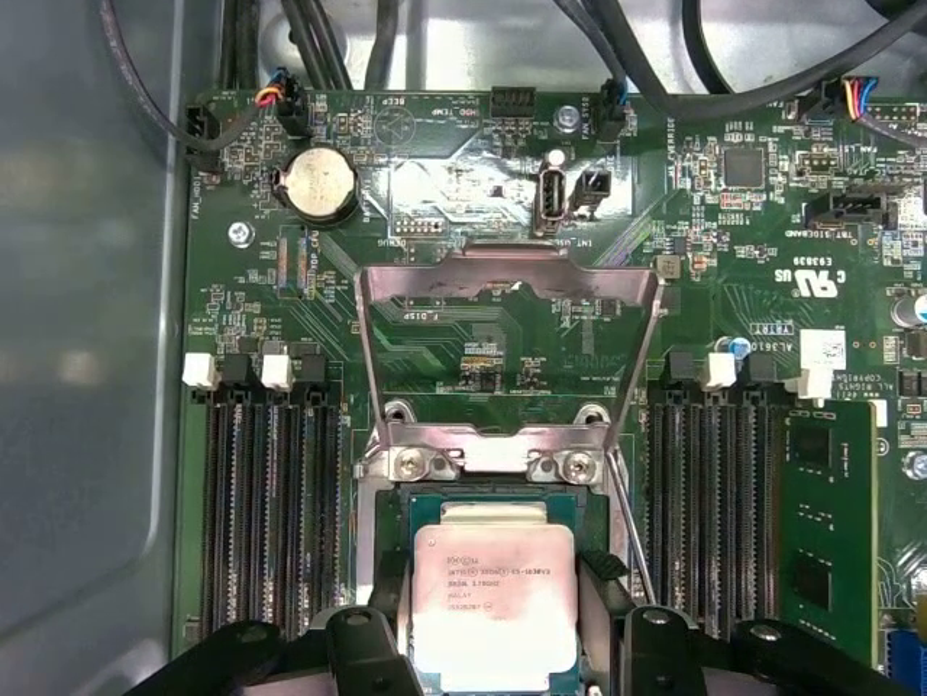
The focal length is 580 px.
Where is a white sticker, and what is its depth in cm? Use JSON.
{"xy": [821, 347], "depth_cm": 16.4}
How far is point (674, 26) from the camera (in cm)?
18.2
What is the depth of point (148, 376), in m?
0.154
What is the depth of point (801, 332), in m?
0.164
